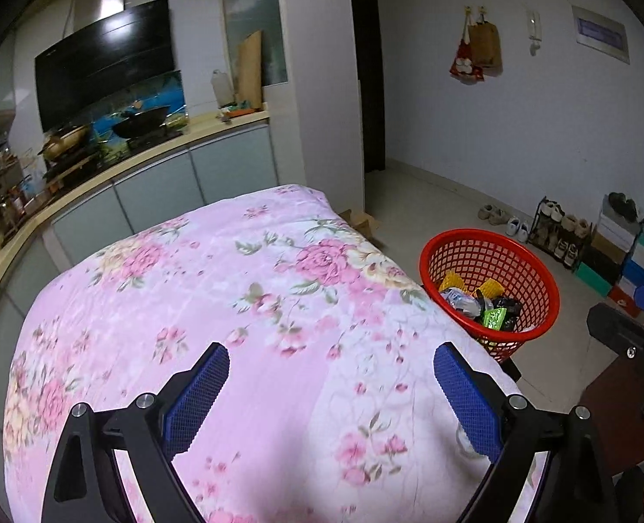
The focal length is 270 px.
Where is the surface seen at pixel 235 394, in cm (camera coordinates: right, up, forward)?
(-7.4, -11.1, 19.8)

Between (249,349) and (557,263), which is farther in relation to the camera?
(557,263)

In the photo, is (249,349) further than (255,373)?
Yes

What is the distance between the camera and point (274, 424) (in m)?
0.17

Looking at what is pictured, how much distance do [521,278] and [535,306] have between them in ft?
0.18

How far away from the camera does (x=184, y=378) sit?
7.8 cm

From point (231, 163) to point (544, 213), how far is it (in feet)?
5.83

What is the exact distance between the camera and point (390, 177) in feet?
7.53

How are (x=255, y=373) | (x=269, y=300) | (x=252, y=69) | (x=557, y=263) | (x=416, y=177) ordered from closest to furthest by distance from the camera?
(x=255, y=373) < (x=269, y=300) < (x=252, y=69) < (x=557, y=263) < (x=416, y=177)

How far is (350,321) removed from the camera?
9.72 inches

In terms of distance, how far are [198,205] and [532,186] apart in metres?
2.06

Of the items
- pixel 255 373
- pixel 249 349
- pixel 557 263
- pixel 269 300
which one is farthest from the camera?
pixel 557 263

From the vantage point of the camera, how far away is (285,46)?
0.75 metres

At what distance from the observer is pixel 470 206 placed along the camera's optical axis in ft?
5.83

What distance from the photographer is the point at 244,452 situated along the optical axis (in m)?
0.16

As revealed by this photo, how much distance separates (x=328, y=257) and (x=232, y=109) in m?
1.45

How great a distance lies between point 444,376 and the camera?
0.10 meters

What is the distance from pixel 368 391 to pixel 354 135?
3.712 ft

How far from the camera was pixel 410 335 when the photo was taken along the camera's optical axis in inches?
8.75

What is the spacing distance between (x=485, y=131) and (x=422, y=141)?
0.62 meters

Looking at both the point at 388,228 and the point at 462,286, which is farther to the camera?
the point at 388,228

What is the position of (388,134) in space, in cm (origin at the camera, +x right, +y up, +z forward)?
(62.5, 123.2, 232.3)

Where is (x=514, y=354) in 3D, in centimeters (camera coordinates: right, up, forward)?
(78.6, -37.2, 83.5)
